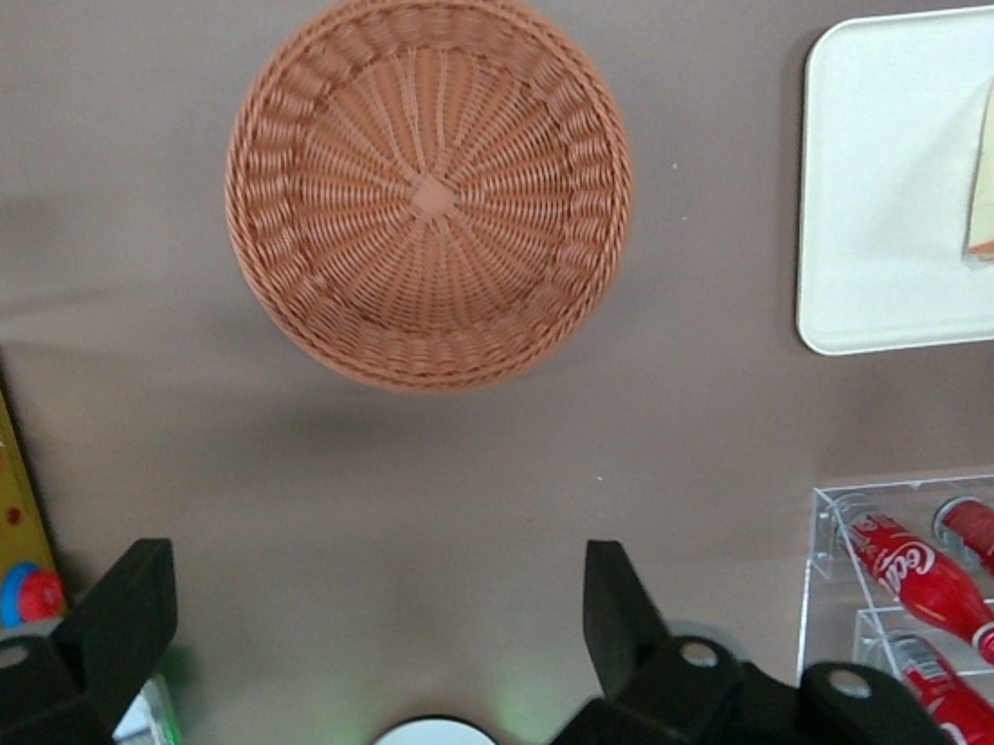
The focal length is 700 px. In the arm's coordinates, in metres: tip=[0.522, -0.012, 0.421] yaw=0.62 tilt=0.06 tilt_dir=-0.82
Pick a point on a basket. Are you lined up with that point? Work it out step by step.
Basket: pixel (429, 175)
Going straight down, the gripper lands at: (414, 280)
Error right in the picture ≈ 0.013 m
Error up in the picture ≈ 0.082 m
Picture right, in the arm's axes = (cos(yaw), sin(yaw)) = (cos(0.62), sin(0.62)) = (0.814, 0.581)
Picture up, in the arm's axes = (-sin(yaw), cos(yaw)) = (-0.581, 0.814)
Move = error right × picture right + error up × picture up = 0.013 × (0.814, 0.581) + 0.082 × (-0.581, 0.814) = (-0.037, 0.074) m
Target = tip + move = (0.522, -0.012) + (-0.037, 0.074) = (0.485, 0.062) m
Length of the move = √((-0.037)² + 0.074²) = 0.083 m
Lined up (within 0.02 m)? 0.083 ≥ 0.02, so no
